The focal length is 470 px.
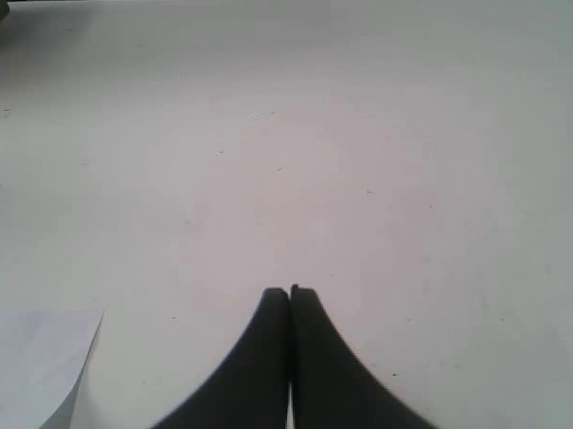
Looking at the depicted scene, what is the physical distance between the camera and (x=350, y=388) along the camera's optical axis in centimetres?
7.5

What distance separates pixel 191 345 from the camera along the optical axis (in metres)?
0.263

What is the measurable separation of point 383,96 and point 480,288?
0.235m

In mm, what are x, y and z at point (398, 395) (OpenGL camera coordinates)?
(57, -92, -245)

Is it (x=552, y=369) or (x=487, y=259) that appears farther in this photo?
(x=487, y=259)

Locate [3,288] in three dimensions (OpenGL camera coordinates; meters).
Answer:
(-0.174, -0.045, -0.292)

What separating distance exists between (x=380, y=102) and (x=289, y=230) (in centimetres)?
19.5

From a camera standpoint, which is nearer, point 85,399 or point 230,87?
point 85,399

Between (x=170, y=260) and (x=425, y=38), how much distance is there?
1.396 feet

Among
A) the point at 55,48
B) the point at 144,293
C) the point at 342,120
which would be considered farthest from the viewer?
the point at 55,48

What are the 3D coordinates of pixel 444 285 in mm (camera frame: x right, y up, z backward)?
(98, -44, -293)

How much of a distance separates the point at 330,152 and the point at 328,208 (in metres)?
0.070

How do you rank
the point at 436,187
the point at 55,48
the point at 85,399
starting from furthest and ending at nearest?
the point at 55,48 → the point at 436,187 → the point at 85,399

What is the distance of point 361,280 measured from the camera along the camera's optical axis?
29.5 cm

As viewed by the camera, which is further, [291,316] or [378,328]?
[378,328]

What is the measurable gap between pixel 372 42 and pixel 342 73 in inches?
3.54

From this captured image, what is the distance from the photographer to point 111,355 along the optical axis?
0.260m

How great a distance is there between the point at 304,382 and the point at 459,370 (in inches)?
8.05

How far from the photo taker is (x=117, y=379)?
25.0 centimetres

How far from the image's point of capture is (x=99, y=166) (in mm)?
379

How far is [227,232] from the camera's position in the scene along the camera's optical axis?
1.067 feet

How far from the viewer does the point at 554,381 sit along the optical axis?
0.822ft

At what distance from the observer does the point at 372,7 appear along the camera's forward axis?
633mm
